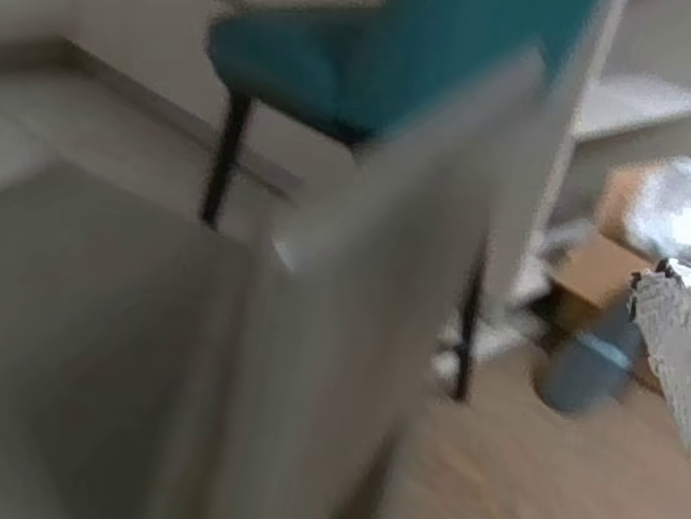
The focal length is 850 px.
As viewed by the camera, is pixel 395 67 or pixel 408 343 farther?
pixel 395 67

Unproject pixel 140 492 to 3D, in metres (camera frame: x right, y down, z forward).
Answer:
(-0.113, 0.128, 0.449)

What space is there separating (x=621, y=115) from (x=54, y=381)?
1.410 metres

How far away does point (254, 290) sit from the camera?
278 millimetres

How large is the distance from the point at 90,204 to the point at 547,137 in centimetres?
102.6

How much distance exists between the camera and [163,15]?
2.301 meters

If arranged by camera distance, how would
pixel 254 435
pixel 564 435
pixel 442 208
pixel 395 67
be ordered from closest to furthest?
1. pixel 254 435
2. pixel 442 208
3. pixel 395 67
4. pixel 564 435

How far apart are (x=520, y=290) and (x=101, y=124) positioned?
4.184 feet

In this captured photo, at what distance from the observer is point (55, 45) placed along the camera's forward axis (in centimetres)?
268.7

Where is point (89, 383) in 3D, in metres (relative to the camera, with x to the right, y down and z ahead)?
(-0.163, 0.078, 0.517)

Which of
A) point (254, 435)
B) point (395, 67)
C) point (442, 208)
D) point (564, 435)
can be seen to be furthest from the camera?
point (564, 435)

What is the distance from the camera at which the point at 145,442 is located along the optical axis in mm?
484

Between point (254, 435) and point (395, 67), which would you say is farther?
point (395, 67)

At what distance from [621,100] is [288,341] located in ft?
5.375

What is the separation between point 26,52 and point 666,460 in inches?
85.10

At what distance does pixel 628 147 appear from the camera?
2.065m

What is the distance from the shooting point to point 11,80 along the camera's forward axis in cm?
247.5

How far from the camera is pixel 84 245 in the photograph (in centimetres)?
65.8

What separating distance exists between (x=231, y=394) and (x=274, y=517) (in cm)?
7.9

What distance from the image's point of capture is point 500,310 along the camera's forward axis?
1.729 m

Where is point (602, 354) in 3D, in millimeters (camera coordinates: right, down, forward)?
(460, 176, 1600)

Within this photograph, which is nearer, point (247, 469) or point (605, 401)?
point (247, 469)

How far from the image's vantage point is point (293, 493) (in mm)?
358
